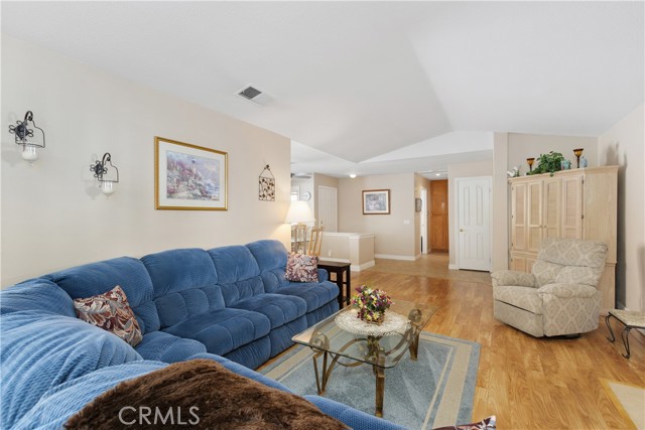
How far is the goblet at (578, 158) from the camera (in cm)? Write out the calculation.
Edges: (578, 148), (578, 168)
Real size ≈ 27.0 cm
Size in pixels = 168 - 148 = 20 px
Focal length ≈ 290 px
Depth = focal length · real size / size in pixels = 290 · 27.0 / 20 = 391.5 cm
